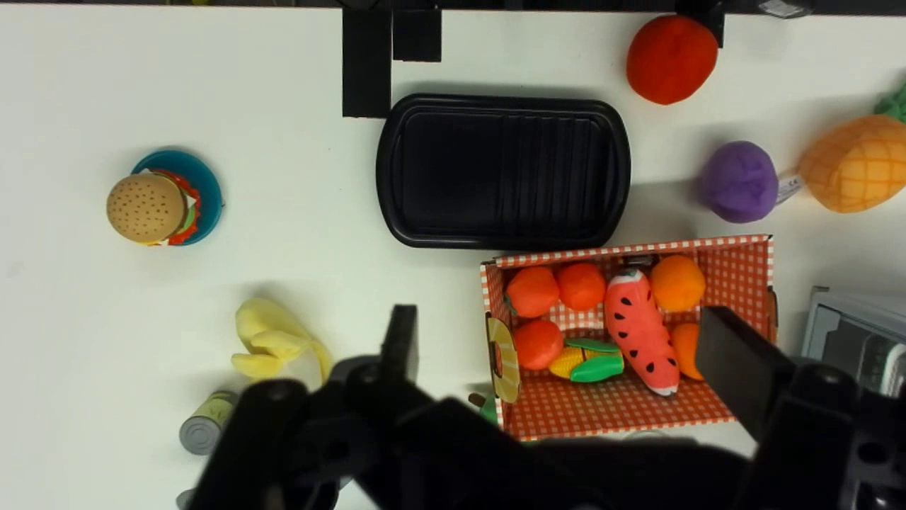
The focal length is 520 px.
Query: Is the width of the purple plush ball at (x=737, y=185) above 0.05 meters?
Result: Yes.
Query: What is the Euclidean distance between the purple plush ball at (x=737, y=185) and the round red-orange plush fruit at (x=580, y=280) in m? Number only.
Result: 0.17
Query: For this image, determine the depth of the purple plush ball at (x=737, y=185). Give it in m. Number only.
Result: 0.50
